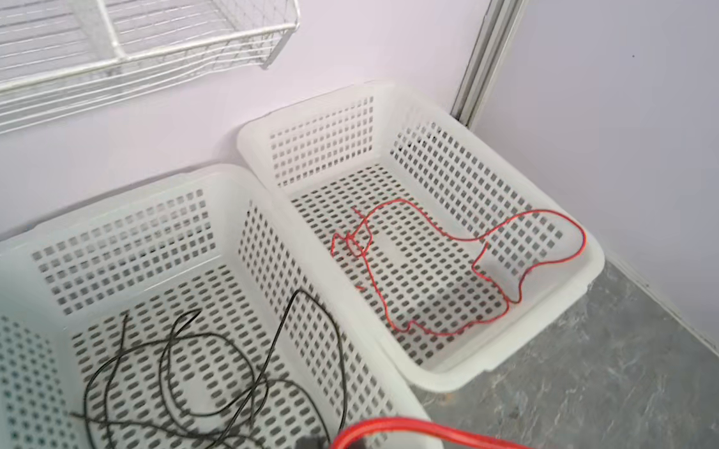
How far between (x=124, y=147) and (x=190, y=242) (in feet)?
0.38

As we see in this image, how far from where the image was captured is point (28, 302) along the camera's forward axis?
1.227 feet

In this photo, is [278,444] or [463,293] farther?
[463,293]

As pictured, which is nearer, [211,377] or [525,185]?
[211,377]

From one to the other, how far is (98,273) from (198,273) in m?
0.10

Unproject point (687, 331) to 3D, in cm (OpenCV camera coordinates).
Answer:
(38.2, 11.7, 54.8)

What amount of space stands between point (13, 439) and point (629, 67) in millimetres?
709

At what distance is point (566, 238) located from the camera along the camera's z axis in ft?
1.56

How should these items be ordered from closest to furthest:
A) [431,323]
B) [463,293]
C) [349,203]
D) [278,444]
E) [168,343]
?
1. [278,444]
2. [168,343]
3. [431,323]
4. [463,293]
5. [349,203]

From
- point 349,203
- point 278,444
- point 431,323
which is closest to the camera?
point 278,444

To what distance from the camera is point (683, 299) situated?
0.59 m

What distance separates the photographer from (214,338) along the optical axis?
434mm

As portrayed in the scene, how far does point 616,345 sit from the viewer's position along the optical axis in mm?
518

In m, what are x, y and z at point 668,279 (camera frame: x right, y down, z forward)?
(0.401, 0.067, 0.609)

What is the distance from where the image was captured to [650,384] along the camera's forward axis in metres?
0.49

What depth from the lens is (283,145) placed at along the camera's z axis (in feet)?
1.75

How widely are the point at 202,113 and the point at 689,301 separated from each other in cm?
63.5

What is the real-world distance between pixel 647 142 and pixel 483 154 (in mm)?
219

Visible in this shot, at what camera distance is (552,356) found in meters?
0.50

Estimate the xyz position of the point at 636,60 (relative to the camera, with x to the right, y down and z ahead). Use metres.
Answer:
(0.331, -0.185, 0.552)

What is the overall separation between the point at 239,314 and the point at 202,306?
0.138ft

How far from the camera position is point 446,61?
2.231 feet

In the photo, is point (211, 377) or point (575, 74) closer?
point (211, 377)
